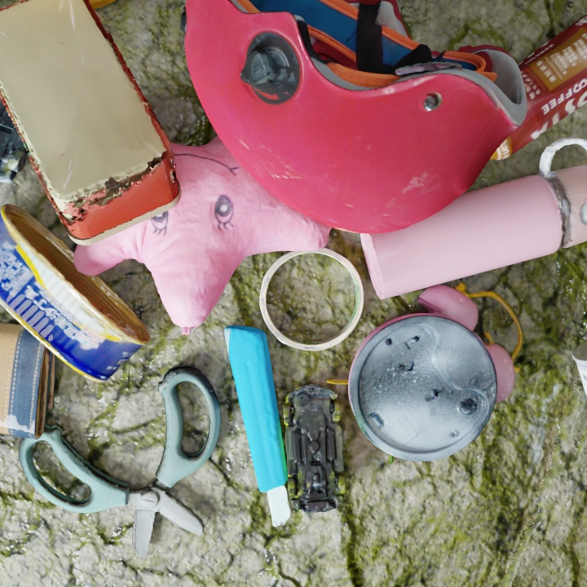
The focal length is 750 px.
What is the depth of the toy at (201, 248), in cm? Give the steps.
Edge pixels: (218, 138), (91, 275)
True size across the view ≈ 14.1 cm
Apparent size = √((218 - 91)² + (275 - 138)²) = 187 px
Depth = focal length × true size / apparent size = 750 × 14.1 / 187 = 56.6 cm
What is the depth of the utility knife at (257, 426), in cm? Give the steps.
Edge pixels: (243, 326), (281, 525)
True size across the view ≈ 16.9 cm
Apparent size = √((281 - 243)² + (525 - 326)²) = 203 px
Depth = focal length × true size / apparent size = 750 × 16.9 / 203 = 62.4 cm
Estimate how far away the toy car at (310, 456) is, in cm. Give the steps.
Edge pixels: (311, 384), (316, 512)
True size across the view ≈ 10.7 cm
Apparent size = √((316 - 311)² + (512 - 384)²) = 128 px
Depth = focal length × true size / apparent size = 750 × 10.7 / 128 = 62.7 cm
